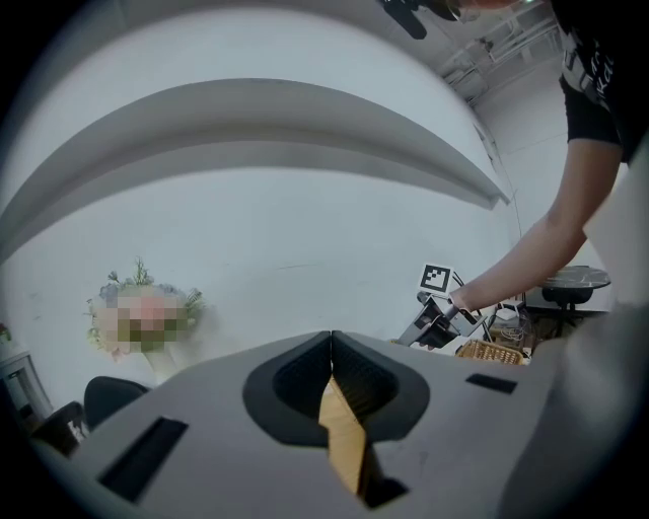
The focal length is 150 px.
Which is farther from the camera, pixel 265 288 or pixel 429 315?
pixel 265 288

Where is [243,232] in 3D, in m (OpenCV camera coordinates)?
(-0.204, -0.060, 0.342)

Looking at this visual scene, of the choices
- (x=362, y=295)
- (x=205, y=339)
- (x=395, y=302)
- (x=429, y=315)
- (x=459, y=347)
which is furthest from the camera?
(x=459, y=347)

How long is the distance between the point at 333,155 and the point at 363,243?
0.988 ft

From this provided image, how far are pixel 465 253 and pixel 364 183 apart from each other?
76.6cm

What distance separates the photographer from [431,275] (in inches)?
10.83

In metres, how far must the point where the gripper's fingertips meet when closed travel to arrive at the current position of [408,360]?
0.056

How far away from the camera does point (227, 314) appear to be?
316 millimetres

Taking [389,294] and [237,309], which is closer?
[237,309]

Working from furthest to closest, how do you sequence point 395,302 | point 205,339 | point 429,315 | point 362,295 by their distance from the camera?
point 395,302
point 362,295
point 205,339
point 429,315

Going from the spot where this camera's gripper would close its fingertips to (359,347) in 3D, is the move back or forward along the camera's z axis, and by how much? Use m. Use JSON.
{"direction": "back", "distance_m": 0.027}

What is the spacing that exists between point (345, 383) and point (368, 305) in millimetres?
391

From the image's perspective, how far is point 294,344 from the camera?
87 millimetres

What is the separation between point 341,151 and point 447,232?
2.074 ft

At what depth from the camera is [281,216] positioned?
37.7 cm

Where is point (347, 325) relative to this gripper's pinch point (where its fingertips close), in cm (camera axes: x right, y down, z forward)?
(4.9, 14.8, 31.4)

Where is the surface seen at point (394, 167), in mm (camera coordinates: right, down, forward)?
(269, -362, 536)

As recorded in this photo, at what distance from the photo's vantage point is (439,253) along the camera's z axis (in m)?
0.607

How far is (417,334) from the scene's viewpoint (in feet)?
0.826

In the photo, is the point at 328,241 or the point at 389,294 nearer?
the point at 328,241

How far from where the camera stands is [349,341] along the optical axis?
0.092 meters

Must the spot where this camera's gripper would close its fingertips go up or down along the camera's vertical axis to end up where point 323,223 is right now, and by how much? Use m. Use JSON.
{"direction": "up", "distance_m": 0.148}

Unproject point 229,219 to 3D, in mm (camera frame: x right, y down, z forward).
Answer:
(-240, -93, 331)

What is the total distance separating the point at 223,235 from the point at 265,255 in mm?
114

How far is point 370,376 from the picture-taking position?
0.218 feet

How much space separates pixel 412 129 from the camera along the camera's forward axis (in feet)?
1.336

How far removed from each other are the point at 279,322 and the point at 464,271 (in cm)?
98.0
